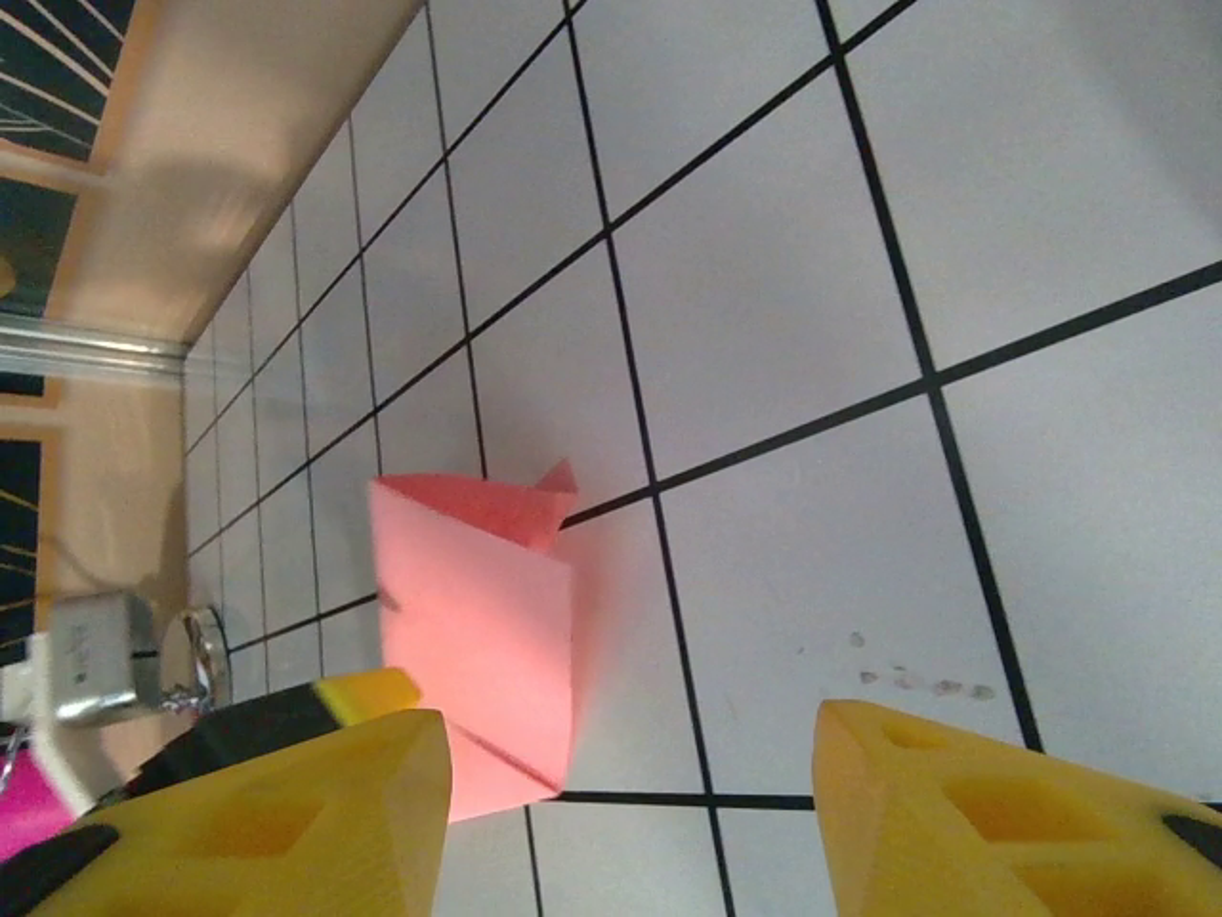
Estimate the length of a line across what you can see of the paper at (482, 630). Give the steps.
Real span ≈ 14.1 cm
Edge pixels: (471, 477), (496, 811)
Span in pixels = √((496 − 471)² + (811 − 477)²) = 335 px
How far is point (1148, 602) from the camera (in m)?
0.152
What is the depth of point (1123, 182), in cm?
15.9
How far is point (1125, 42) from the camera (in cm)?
16.0
